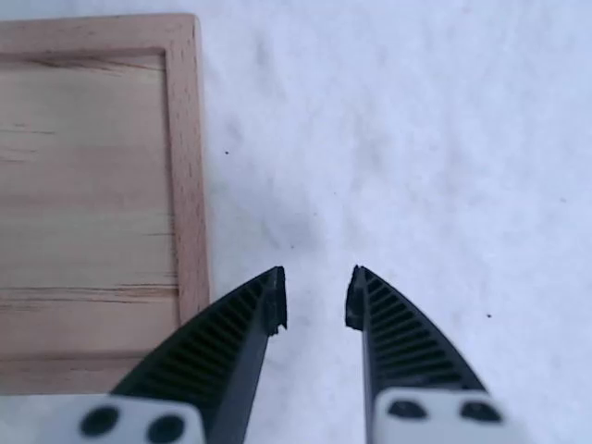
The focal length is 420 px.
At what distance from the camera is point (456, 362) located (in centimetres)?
8.9

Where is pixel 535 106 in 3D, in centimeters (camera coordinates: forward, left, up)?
(13.5, -7.4, 3.7)

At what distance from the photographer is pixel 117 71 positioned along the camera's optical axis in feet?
0.436

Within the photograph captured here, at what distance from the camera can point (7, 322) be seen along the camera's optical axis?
0.146 metres

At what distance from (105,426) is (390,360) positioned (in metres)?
0.055

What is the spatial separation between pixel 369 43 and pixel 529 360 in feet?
0.398

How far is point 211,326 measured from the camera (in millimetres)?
101

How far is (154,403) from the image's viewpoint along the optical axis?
76mm

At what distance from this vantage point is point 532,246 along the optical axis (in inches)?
5.58

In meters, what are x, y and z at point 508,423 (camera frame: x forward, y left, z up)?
(0.073, -0.035, -0.035)

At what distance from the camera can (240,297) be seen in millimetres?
113

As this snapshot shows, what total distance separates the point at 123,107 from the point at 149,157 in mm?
17

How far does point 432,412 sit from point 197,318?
58 mm

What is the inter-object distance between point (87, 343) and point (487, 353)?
0.140 metres

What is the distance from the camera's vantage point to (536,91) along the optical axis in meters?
0.134

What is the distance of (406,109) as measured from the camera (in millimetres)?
135

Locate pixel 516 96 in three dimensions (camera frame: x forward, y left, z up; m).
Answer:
(0.134, -0.067, 0.040)

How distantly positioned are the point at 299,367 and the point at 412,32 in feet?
0.389
